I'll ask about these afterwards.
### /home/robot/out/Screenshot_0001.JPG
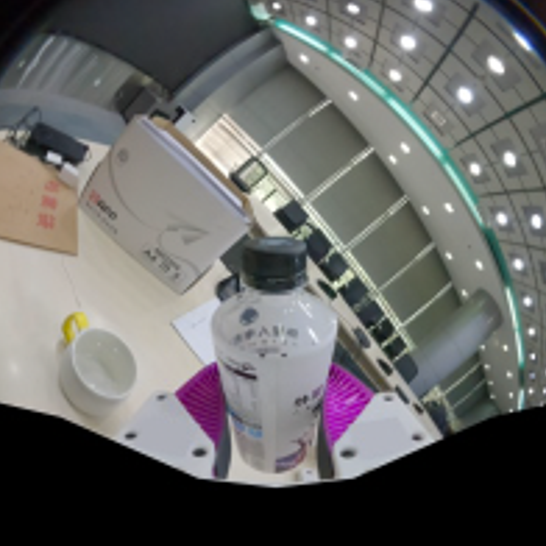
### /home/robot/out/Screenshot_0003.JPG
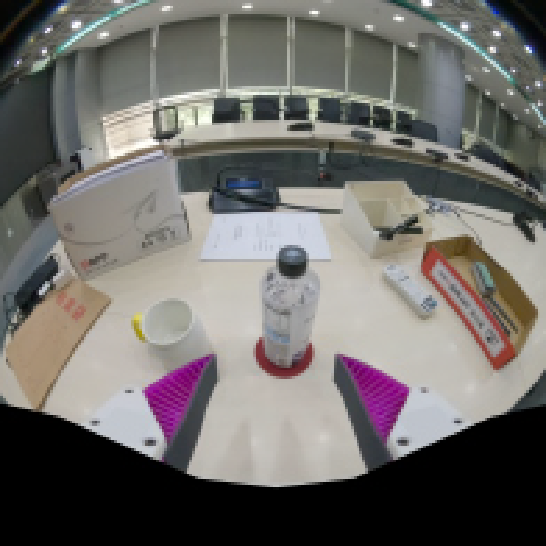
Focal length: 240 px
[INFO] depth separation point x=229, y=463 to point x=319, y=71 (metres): 3.4
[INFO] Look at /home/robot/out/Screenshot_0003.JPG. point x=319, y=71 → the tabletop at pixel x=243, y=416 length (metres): 5.6
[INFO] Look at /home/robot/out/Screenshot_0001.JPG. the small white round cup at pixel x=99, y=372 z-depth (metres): 0.2
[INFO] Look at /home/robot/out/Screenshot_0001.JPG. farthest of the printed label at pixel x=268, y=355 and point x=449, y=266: point x=449, y=266
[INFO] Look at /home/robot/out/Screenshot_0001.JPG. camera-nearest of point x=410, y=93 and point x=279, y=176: point x=410, y=93
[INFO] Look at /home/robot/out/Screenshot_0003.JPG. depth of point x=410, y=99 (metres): 4.2
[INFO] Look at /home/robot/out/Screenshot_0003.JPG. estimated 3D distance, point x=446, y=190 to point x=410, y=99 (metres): 4.7
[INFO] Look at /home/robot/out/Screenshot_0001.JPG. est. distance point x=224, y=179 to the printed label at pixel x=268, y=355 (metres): 0.6
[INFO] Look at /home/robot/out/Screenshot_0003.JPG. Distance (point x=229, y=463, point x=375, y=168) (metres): 2.0
